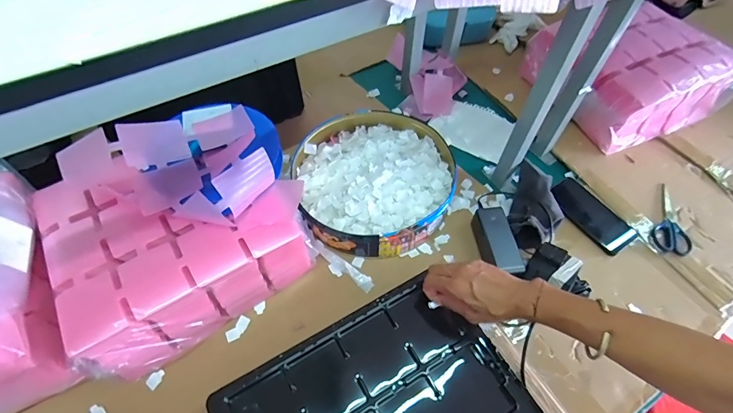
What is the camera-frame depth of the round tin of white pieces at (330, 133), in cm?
73.9
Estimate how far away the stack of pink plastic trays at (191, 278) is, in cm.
62.0
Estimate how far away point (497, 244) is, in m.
0.651
